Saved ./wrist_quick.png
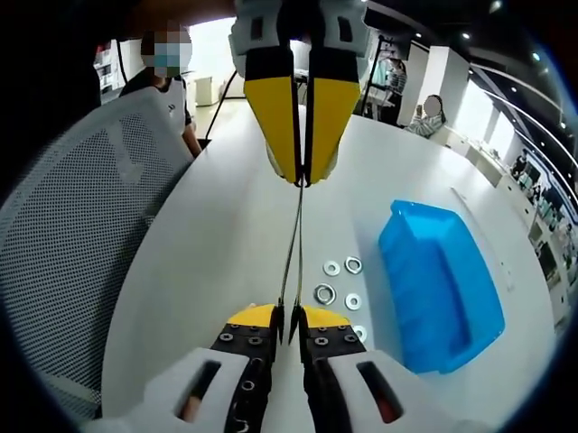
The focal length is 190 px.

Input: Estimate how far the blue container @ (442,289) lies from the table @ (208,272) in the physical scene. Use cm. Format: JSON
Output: {"estimate_cm": 25.1}
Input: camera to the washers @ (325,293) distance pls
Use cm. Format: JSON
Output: {"estimate_cm": 15.5}
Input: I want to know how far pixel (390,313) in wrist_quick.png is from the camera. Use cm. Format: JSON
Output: {"estimate_cm": 14.2}
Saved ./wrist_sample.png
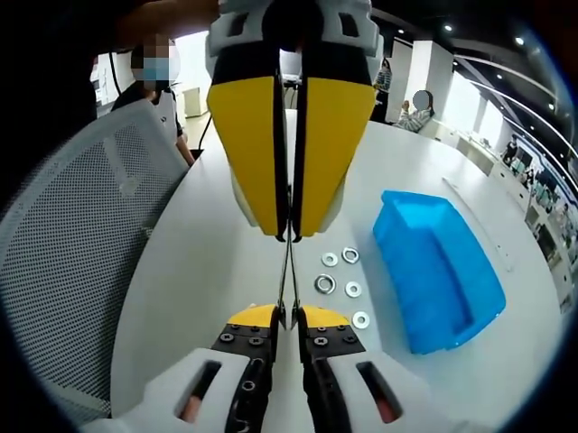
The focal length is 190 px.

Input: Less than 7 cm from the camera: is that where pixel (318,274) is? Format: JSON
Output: {"estimate": false}
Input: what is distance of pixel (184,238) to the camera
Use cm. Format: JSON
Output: {"estimate_cm": 18.7}
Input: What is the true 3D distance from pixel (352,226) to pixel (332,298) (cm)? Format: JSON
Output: {"estimate_cm": 9.8}
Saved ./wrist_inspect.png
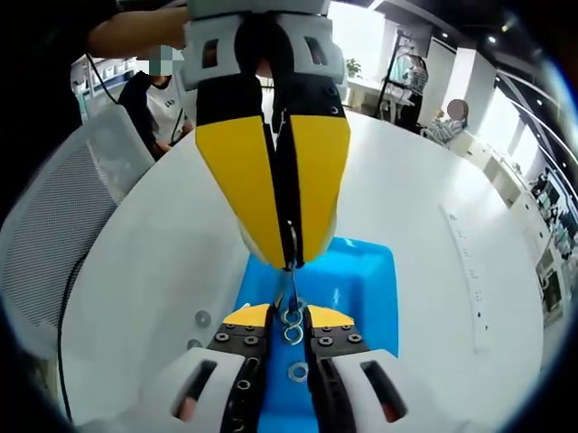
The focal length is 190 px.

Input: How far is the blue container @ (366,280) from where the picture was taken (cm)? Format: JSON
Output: {"estimate_cm": 17.7}
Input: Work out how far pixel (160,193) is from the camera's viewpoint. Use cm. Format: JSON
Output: {"estimate_cm": 24.4}
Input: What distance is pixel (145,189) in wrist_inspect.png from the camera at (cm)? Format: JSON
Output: {"estimate_cm": 24.8}
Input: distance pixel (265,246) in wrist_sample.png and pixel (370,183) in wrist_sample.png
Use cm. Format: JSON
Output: {"estimate_cm": 21.1}
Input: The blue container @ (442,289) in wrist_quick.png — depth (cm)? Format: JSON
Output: {"estimate_cm": 15.8}
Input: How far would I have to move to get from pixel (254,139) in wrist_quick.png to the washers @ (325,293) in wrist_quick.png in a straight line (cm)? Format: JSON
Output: {"estimate_cm": 31.4}
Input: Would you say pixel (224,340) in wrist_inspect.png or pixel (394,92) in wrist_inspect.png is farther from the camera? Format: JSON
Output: {"estimate": "pixel (394,92) in wrist_inspect.png"}
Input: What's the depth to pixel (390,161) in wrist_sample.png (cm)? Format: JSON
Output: {"estimate_cm": 37.9}
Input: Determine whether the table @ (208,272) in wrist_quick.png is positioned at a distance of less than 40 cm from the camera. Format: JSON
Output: {"estimate": true}
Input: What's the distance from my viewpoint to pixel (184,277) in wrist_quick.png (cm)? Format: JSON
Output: {"estimate_cm": 14.7}
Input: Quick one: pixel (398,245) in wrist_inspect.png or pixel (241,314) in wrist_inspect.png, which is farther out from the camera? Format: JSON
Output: {"estimate": "pixel (398,245) in wrist_inspect.png"}
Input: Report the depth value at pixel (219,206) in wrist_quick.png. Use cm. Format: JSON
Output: {"estimate_cm": 21.3}
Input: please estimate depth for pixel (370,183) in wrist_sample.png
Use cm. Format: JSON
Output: {"estimate_cm": 29.7}
